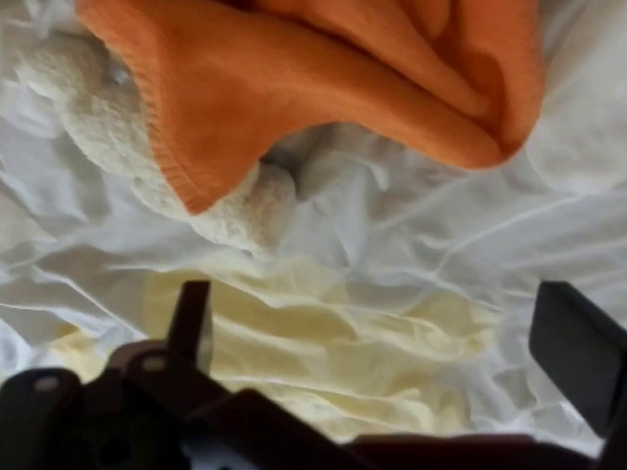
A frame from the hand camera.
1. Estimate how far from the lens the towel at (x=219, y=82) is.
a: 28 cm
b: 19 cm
a
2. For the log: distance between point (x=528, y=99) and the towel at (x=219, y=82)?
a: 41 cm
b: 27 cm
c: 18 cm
c
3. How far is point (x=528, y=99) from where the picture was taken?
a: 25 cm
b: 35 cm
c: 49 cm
b
